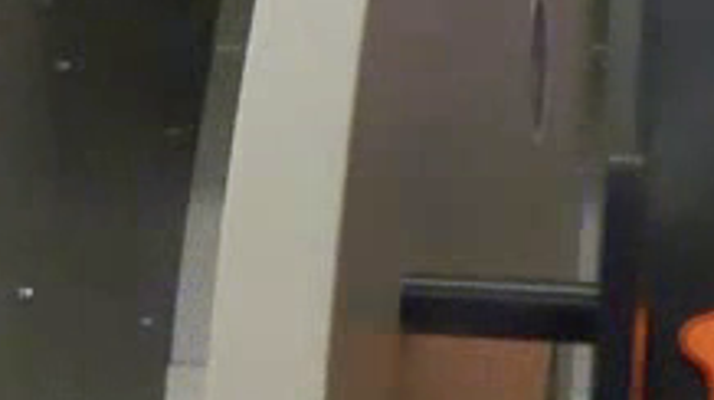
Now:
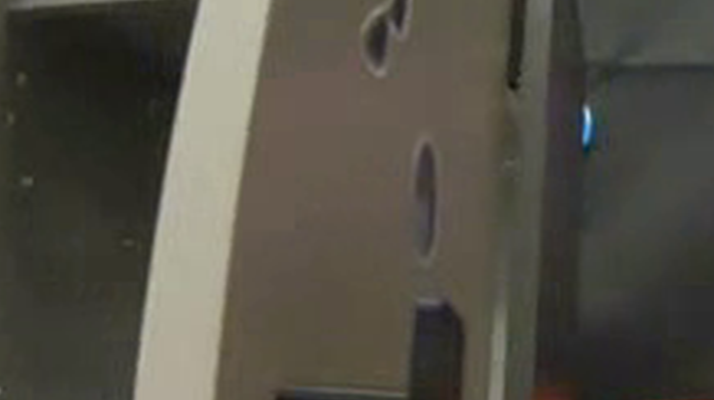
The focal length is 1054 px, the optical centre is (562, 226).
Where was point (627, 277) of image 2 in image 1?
[698, 171]
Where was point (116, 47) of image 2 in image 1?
out of view
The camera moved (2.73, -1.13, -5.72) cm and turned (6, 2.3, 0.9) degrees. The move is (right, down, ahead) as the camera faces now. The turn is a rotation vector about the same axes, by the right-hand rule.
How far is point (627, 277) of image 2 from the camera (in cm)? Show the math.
In image 1: (698, 171)
Lens distortion: too large to triangulate
Estimated depth ≈ 119.0 cm
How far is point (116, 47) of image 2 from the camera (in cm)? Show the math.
In image 1: out of view, so can't triangulate
Estimated depth ≈ 81.8 cm
